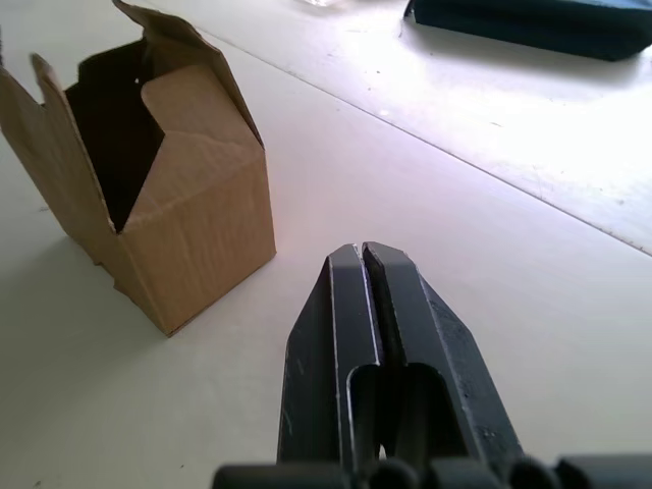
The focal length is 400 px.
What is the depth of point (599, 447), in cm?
13.2
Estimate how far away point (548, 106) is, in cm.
29.2
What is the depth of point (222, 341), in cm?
16.5
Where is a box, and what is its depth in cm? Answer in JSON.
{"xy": [167, 205], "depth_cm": 13.8}
